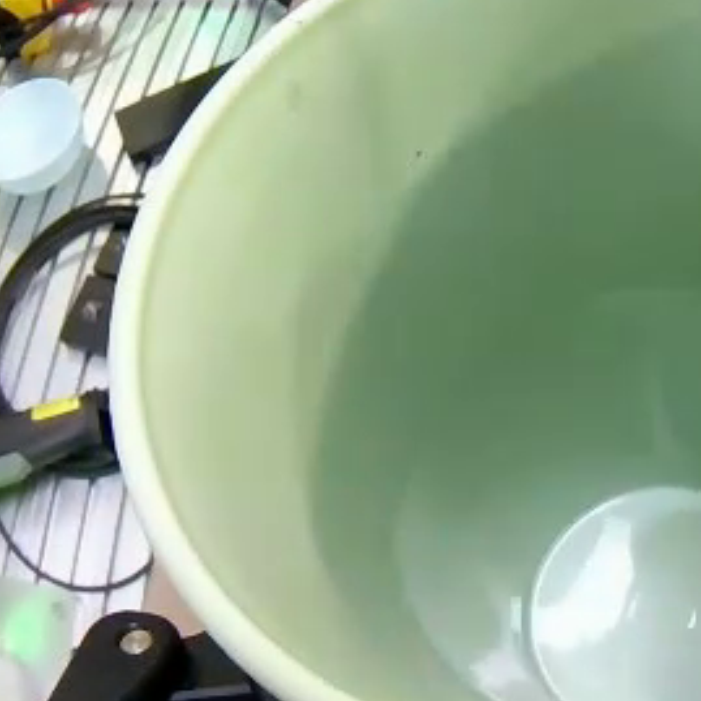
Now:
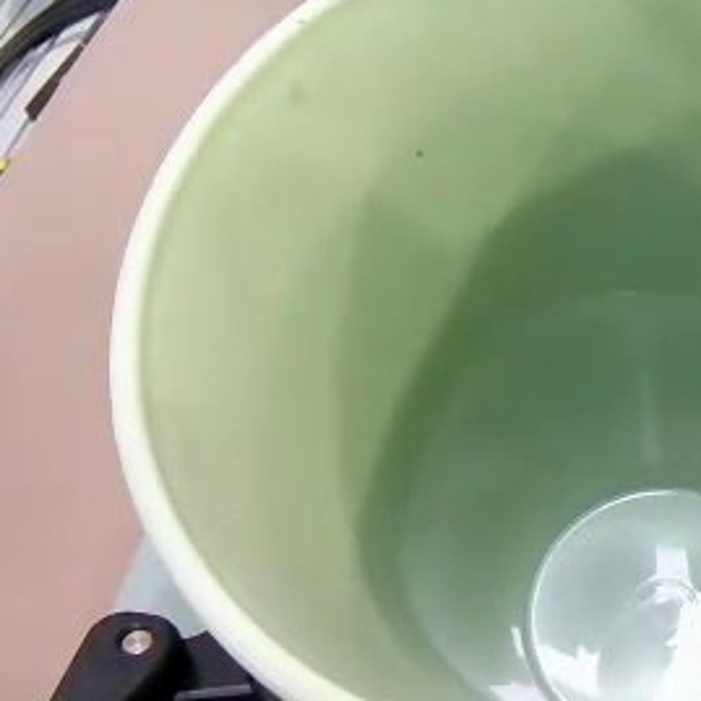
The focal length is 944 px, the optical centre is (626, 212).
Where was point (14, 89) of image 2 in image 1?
[33, 314]
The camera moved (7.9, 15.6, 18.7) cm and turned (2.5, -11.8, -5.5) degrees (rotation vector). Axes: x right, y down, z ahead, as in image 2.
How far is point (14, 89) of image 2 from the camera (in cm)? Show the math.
In image 1: (33, 314)
Lens distortion: too large to triangulate
Estimated depth ≈ 55.4 cm
